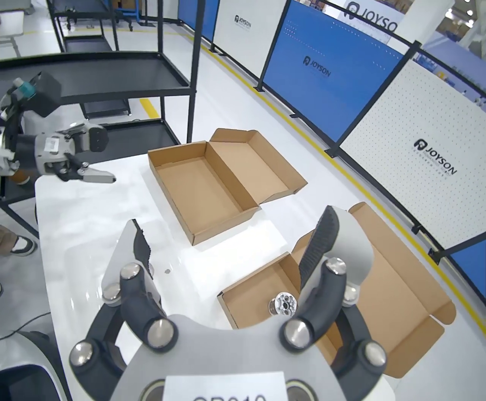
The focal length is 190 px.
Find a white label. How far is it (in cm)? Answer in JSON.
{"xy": [252, 386], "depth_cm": 4.7}
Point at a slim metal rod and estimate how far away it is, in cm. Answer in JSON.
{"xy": [194, 68], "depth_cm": 58.7}
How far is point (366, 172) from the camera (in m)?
1.549
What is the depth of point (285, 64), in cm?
174.7
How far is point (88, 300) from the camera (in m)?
0.367
